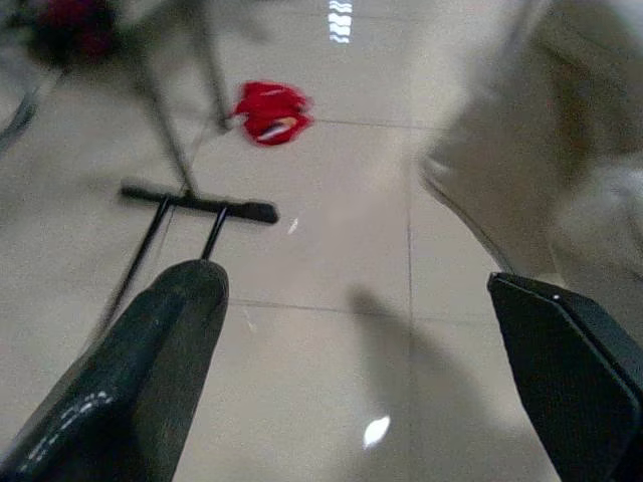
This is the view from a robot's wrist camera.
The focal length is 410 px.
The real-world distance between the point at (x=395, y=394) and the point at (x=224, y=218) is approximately 54 centimeters.
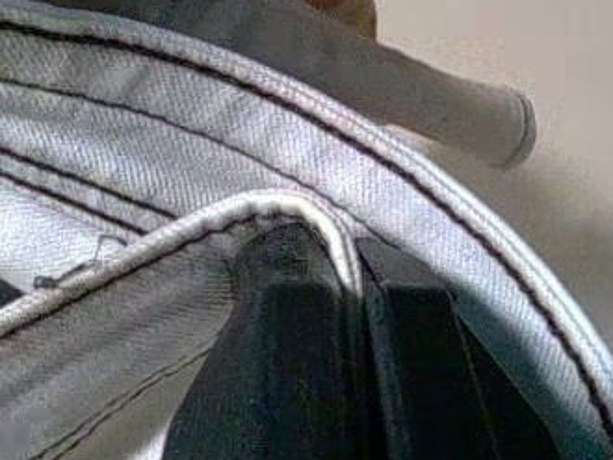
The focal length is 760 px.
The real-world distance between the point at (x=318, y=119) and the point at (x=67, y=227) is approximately 4 centimeters.
